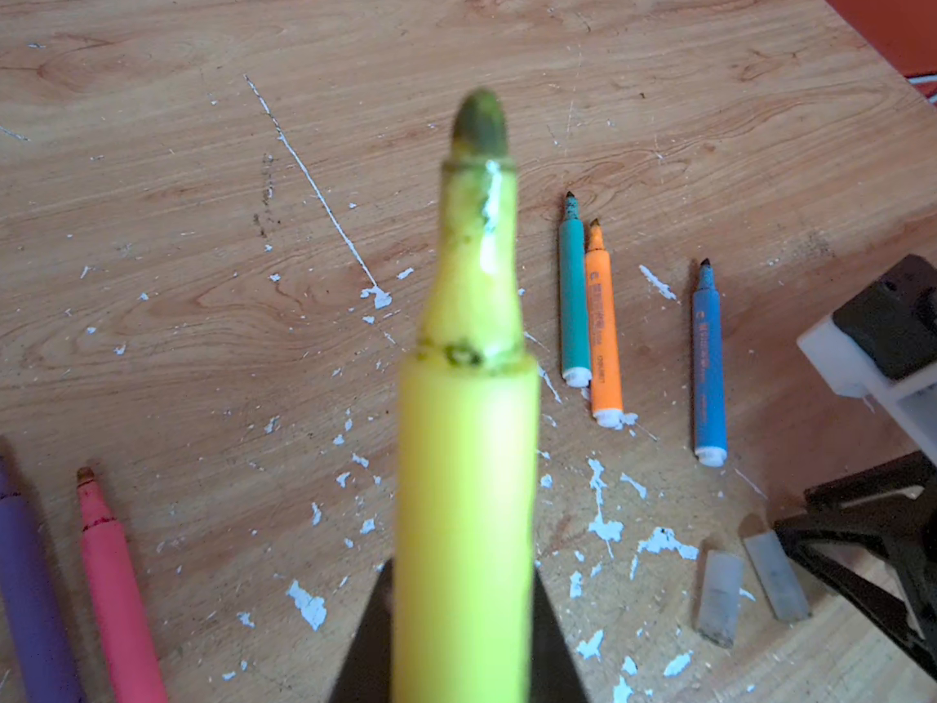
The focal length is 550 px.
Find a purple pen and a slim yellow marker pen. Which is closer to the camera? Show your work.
Purple pen: pixel (54, 691), depth ≈ 19.3 cm
Slim yellow marker pen: pixel (468, 379), depth ≈ 5.2 cm
Compare the depths: 5.2 < 19.3
Closer: slim yellow marker pen
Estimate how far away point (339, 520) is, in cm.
24.8
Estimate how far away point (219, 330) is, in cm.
28.0
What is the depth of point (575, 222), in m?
0.340
